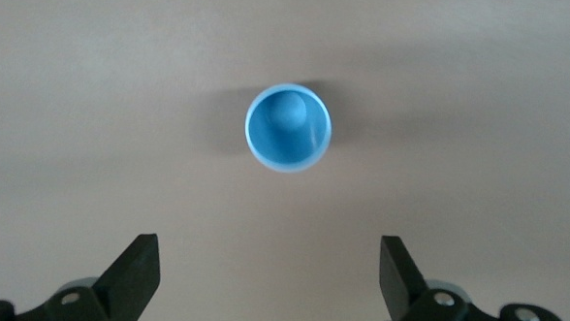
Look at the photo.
fingertips to the blue cup near (288, 128): Right 0.5 cm; up 2.4 cm; forward 27.2 cm.
